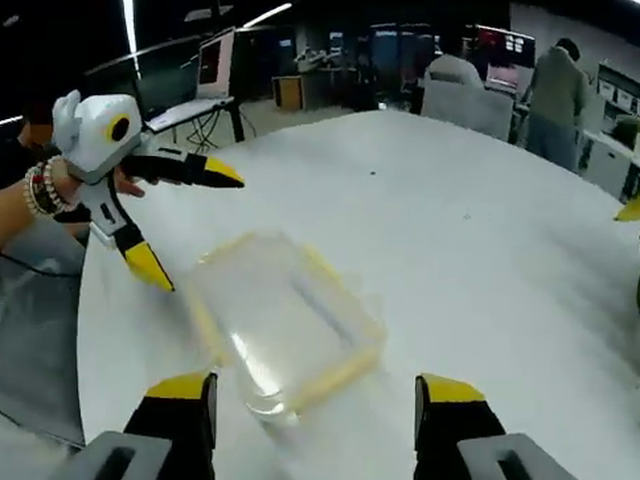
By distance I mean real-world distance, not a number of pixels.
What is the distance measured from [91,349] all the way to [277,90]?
578.3 centimetres

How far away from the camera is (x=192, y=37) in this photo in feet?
13.219

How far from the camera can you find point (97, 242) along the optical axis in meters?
0.445

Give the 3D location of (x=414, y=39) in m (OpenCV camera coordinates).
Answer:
(1.681, -3.548, 3.774)

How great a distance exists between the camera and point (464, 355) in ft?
0.739

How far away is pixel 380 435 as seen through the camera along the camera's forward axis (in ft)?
0.576

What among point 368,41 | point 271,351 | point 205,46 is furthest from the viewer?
point 368,41

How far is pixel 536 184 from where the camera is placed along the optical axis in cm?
51.7

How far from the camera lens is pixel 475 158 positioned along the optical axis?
640 millimetres

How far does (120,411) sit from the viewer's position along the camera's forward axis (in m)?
0.183

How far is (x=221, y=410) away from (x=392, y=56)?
5395mm

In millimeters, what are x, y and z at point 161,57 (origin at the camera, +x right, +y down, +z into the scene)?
(-2954, -3570, 3875)

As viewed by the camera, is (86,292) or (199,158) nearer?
(199,158)

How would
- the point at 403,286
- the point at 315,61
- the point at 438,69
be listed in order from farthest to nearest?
the point at 315,61
the point at 438,69
the point at 403,286

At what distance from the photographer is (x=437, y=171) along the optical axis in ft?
1.847

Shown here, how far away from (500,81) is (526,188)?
287.0 centimetres

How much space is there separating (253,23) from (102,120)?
633.0cm

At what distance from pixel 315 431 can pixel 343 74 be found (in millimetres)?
5572

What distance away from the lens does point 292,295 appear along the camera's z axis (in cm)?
30.7

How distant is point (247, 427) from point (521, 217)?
0.516 metres

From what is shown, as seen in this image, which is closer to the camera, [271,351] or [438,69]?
[271,351]

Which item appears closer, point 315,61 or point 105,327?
point 105,327

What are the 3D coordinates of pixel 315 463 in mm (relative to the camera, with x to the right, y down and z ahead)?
(-2, 167, 160)
